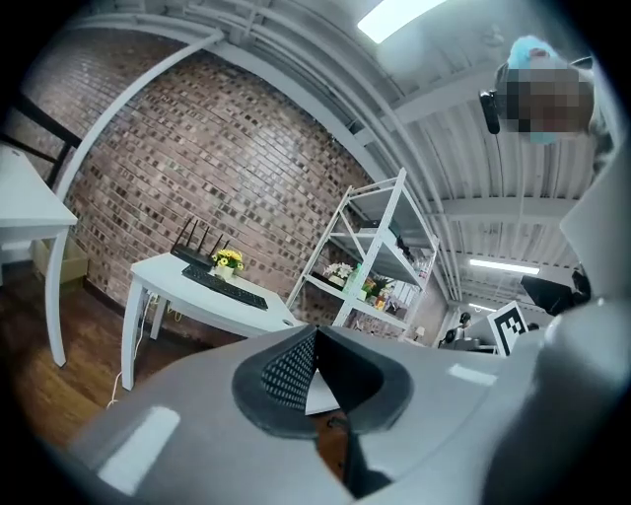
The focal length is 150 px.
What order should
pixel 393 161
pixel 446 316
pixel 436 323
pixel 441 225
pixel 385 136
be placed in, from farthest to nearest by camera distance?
pixel 446 316
pixel 436 323
pixel 441 225
pixel 393 161
pixel 385 136

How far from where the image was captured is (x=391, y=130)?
116.7cm

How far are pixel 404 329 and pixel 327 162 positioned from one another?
1781mm

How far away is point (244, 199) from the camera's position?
101.3 cm

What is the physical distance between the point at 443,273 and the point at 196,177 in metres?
5.20

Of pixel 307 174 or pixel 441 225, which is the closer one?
pixel 307 174

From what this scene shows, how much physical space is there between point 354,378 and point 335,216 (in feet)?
4.42

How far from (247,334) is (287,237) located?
2.660 ft

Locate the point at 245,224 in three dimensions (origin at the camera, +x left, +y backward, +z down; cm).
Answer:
(51.1, -103.6, -19.4)

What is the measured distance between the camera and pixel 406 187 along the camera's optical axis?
5.480 feet

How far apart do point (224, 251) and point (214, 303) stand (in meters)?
0.42

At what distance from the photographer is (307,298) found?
1351 millimetres

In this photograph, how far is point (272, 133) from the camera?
3.419ft

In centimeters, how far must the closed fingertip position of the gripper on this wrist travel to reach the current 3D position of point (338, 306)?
156.8

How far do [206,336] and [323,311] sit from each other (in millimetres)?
1095

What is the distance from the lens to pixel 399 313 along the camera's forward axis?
3.777 ft

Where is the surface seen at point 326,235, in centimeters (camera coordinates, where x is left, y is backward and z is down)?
(-11.3, -131.7, -13.7)

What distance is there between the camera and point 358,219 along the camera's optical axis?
157.5 centimetres

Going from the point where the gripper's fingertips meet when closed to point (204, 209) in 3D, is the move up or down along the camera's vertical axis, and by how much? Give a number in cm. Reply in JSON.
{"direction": "up", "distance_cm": 34.0}

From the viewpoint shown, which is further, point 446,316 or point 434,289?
point 446,316

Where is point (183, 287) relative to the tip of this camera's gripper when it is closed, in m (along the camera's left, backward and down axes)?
(0.510, -0.348, 0.090)

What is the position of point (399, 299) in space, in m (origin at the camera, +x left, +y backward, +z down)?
(-1.470, -2.285, 0.840)

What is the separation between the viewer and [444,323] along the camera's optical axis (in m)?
4.30

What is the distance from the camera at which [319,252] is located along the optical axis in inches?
54.05

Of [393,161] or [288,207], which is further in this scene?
[393,161]

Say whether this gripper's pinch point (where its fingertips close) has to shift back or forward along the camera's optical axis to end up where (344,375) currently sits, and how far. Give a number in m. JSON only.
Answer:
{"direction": "back", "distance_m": 0.037}

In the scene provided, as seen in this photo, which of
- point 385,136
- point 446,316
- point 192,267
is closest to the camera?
point 192,267
